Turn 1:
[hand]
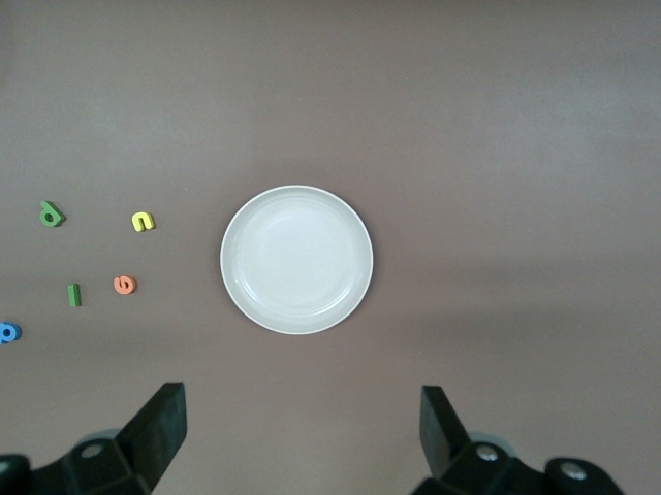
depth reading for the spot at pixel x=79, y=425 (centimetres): 58.6
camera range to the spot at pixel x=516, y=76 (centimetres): 51.1
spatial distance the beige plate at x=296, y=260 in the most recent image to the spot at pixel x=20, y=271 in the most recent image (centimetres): 38.3
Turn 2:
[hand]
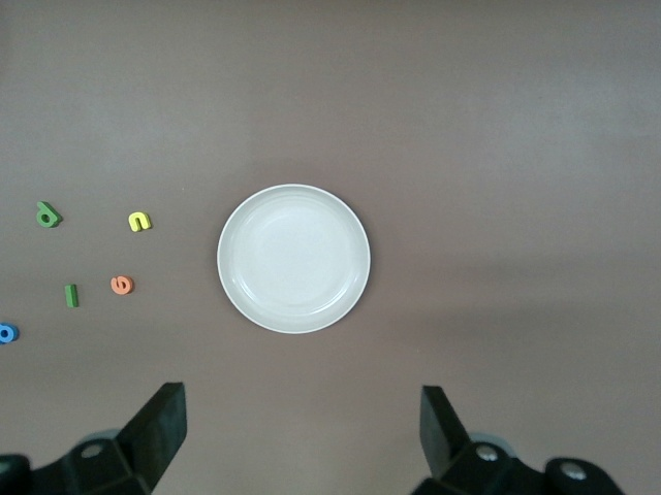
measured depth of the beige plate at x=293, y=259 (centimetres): 54.1
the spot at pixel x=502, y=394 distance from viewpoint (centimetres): 58.2
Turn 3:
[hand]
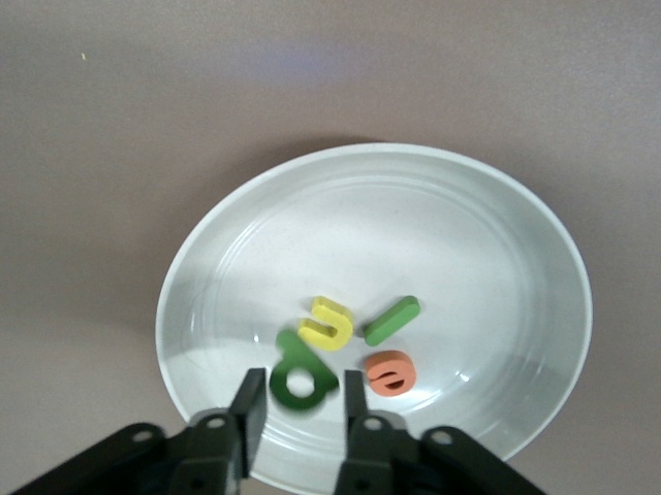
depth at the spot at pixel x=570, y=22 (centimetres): 15.5
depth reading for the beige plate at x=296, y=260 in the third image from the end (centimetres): 54.2
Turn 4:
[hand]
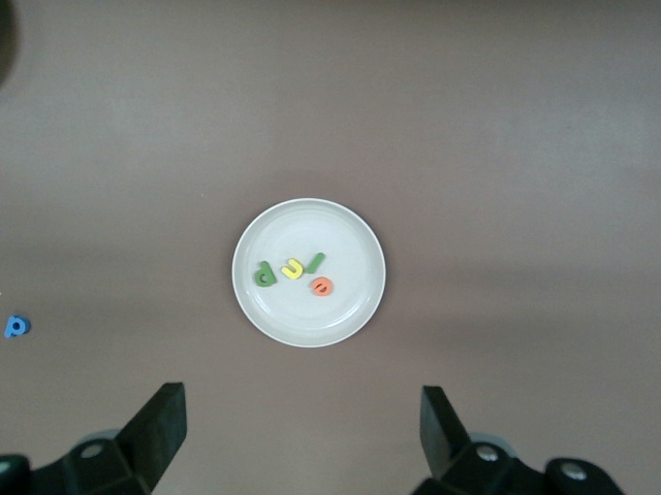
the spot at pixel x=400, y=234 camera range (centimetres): 53.2
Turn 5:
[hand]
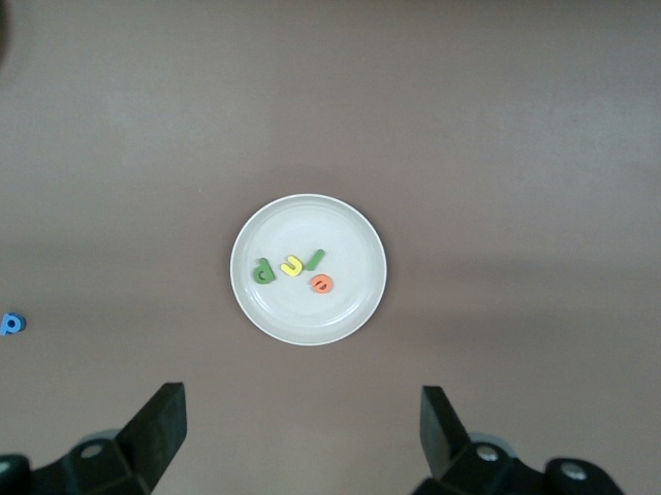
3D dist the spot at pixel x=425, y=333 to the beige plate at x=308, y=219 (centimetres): 22.2
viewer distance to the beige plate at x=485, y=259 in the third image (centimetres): 18.7
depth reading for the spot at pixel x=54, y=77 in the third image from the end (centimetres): 16.2
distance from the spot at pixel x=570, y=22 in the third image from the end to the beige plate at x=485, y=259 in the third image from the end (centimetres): 10.1
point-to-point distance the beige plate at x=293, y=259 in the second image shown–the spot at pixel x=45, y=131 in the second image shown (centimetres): 36.2
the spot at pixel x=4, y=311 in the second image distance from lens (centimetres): 55.5
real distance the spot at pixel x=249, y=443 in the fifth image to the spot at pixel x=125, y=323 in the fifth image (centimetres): 24.9
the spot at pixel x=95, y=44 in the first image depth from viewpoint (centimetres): 49.9
